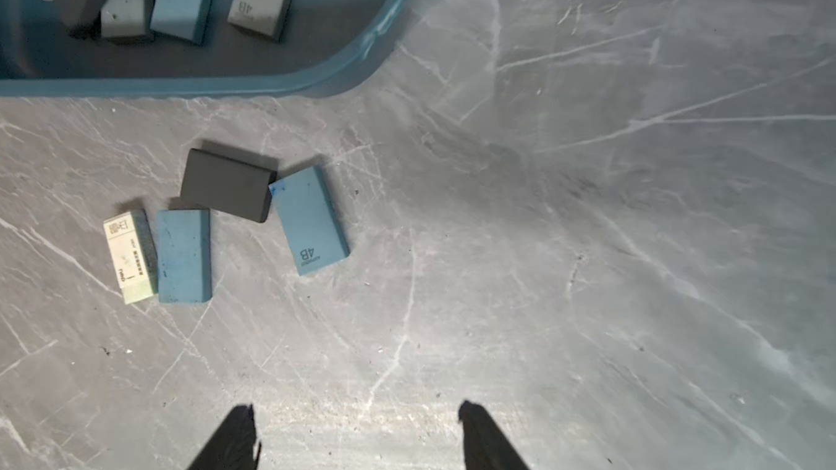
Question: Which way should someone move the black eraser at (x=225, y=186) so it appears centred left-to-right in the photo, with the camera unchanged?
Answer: Right

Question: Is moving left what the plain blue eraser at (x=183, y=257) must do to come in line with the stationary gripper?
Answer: No

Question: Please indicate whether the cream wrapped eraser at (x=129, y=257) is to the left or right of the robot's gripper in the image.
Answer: Left

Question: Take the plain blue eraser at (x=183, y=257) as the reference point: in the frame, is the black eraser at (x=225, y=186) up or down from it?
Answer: Up

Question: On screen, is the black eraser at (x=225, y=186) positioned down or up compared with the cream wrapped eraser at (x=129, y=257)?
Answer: Up

